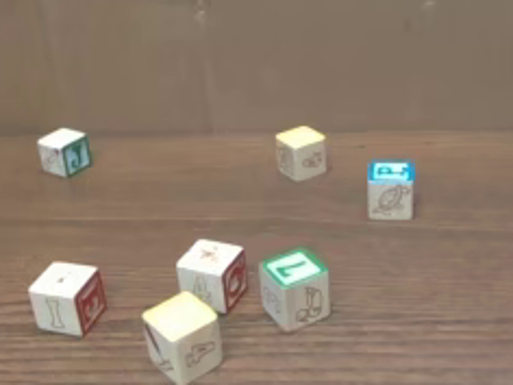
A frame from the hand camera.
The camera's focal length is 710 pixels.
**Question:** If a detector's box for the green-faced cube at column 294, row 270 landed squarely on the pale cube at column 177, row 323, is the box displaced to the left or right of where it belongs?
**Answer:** left

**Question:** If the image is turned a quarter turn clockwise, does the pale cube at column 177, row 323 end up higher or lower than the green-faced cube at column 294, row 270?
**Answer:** higher

